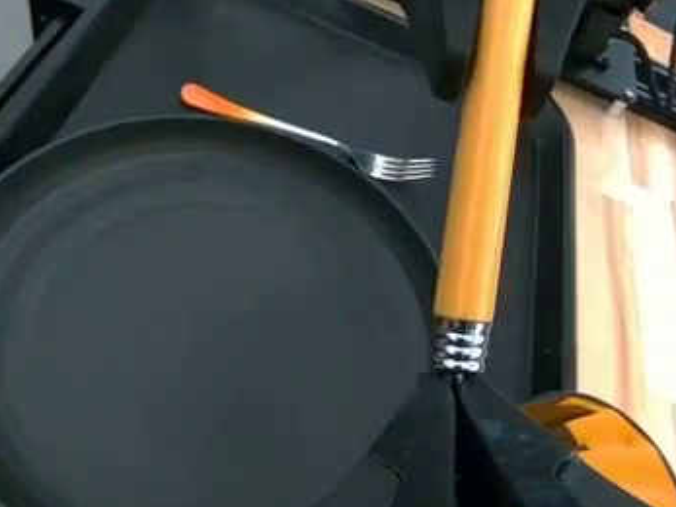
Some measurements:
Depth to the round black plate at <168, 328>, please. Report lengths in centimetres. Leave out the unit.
32.3
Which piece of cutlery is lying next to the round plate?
a fork
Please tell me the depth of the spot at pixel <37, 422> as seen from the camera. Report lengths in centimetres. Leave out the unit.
27.5
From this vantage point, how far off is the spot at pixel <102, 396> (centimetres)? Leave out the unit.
29.1
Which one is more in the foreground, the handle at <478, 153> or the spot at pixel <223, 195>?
handle at <478, 153>
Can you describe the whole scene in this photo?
A large round black plate and a fork with an orange handle sit on a dark surface with raised edges. A black gripper reaches in at the bottom, by the metal collar of a long yellow-orange handle. Pale wooden planks show on the right, with a curved orange object at the lower right.
